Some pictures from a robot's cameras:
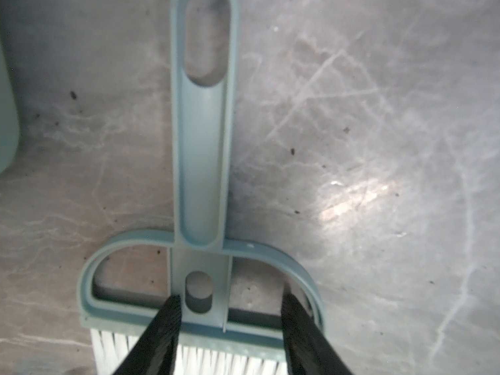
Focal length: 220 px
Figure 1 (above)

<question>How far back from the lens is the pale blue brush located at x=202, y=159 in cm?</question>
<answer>Approximately 7.7 centimetres.</answer>
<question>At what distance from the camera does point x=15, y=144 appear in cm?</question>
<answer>The camera is 7.4 centimetres from point x=15, y=144.</answer>
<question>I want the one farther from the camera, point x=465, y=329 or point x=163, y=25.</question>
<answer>The more distant is point x=465, y=329.</answer>
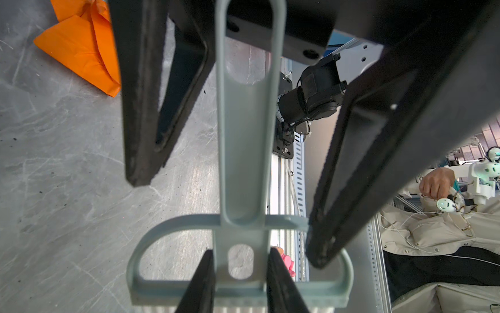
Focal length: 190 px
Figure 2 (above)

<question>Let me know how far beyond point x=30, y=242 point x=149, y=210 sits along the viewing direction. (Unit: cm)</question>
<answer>6.7 centimetres behind.</answer>
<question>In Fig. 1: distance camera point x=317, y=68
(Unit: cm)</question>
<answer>6.9 centimetres from the camera.</answer>
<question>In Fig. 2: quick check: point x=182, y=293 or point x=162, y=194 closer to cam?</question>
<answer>Point x=182, y=293, by the look of it.</answer>
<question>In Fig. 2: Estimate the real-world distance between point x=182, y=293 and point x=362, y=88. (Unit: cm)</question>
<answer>Estimated: 11.8 centimetres.</answer>
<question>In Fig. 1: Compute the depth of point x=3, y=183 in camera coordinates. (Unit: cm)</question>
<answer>The depth is 8.5 centimetres.</answer>
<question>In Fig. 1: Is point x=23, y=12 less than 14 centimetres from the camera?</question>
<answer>Yes.</answer>
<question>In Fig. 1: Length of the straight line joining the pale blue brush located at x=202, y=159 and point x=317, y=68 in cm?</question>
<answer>Approximately 4.6 centimetres.</answer>
